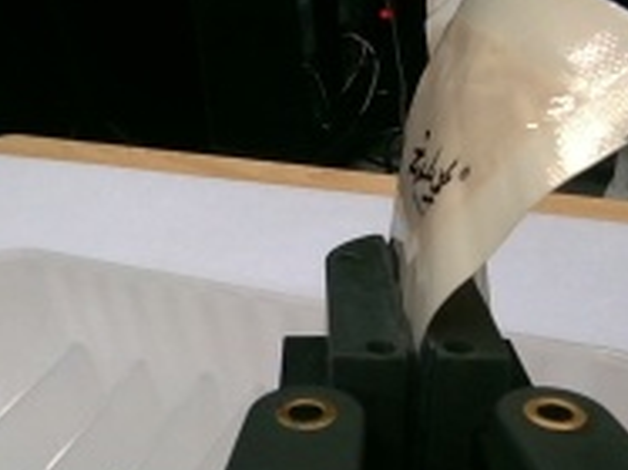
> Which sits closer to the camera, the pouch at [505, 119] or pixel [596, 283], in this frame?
Between pixel [596, 283] and the pouch at [505, 119], the nearer to the camera turns out to be the pouch at [505, 119].
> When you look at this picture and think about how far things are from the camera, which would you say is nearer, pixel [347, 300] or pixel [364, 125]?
Between pixel [347, 300] and pixel [364, 125], the one more in the foreground is pixel [347, 300].
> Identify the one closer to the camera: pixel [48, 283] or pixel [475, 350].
Comparing pixel [48, 283] with pixel [475, 350], the nearer to the camera is pixel [475, 350].
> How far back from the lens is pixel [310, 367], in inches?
Along the camera's viewing axis, pixel [310, 367] is 3.5 inches out.
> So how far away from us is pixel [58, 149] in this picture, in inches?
The z-distance from the camera to pixel [58, 149] is 23.5 inches.
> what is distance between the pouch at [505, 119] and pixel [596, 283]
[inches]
A straight line from the pouch at [505, 119] to pixel [596, 283] would be 11.6 inches long.
